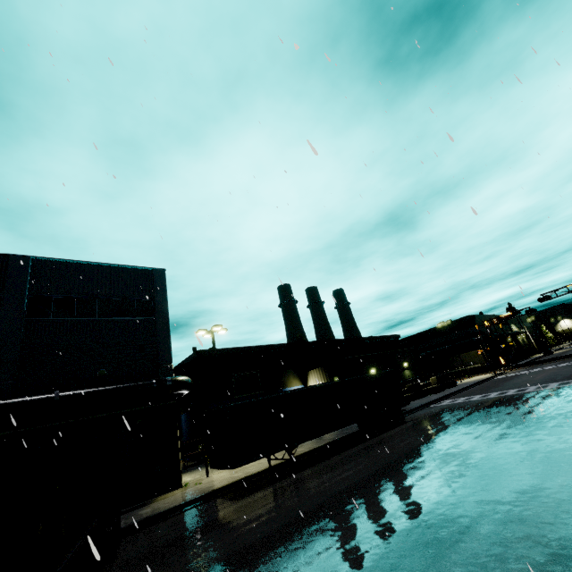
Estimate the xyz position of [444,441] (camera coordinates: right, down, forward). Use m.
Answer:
(7.61, 7.48, 13.72)

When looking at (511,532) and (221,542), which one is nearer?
(511,532)

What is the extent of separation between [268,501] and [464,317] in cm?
5950

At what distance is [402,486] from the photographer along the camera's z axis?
9523 millimetres

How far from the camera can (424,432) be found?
17.0 metres

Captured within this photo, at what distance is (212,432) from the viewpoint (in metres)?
14.9

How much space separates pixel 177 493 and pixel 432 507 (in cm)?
1401

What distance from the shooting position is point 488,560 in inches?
202

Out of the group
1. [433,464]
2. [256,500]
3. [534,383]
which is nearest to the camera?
[433,464]

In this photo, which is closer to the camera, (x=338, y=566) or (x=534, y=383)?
(x=338, y=566)

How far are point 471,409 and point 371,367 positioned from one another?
1601cm

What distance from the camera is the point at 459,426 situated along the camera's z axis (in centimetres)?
1608

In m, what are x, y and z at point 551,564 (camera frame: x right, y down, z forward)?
(4.35, 4.56, 4.68)

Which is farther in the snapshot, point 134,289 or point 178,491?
point 134,289

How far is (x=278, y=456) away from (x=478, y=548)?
1614 centimetres

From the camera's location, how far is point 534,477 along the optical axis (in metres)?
7.82

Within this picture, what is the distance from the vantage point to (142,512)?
1361 centimetres

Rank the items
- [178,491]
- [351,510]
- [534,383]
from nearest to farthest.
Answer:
1. [351,510]
2. [178,491]
3. [534,383]

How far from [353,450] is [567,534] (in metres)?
12.8

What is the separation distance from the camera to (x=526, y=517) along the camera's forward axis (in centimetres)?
613

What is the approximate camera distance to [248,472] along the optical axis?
658 inches

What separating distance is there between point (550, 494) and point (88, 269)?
24341mm

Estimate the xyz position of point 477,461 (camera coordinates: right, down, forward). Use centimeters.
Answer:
(676, 619, 1008)
